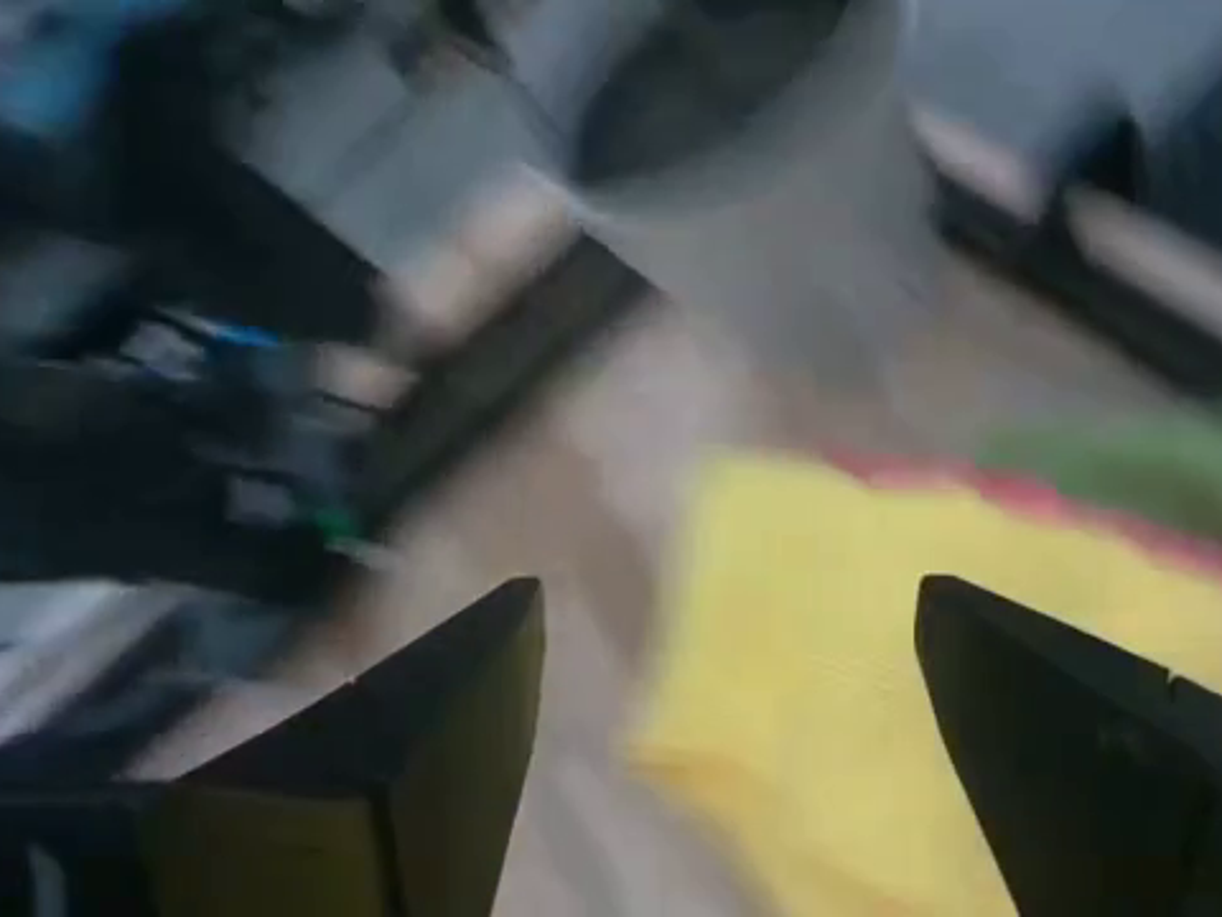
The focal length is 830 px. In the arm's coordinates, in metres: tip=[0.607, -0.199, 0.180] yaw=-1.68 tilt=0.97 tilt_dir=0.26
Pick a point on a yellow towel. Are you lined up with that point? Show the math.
Yellow towel: pixel (828, 650)
Going straight down, the gripper lands at: (886, 725)
Offset right in the image ≈ -0.011 m
Offset up in the image ≈ 0.018 m
Image right, in the arm's axes = (cos(yaw), sin(yaw)) = (cos(-1.68), sin(-1.68)) = (-0.109, -0.994)
Image up, in the arm's axes = (-sin(yaw), cos(yaw)) = (0.994, -0.109)
Move = offset right · image right + offset up · image up = -0.011 · (-0.109, -0.994) + 0.018 · (0.994, -0.109) = (0.019, 0.009) m
New position = tip + move = (0.607, -0.199) + (0.019, 0.009) = (0.626, -0.190) m
Length of the move = √(0.019² + 0.009²) = 0.021 m
Lined up (within 0.02 m)? 0.021 ≥ 0.02, so no
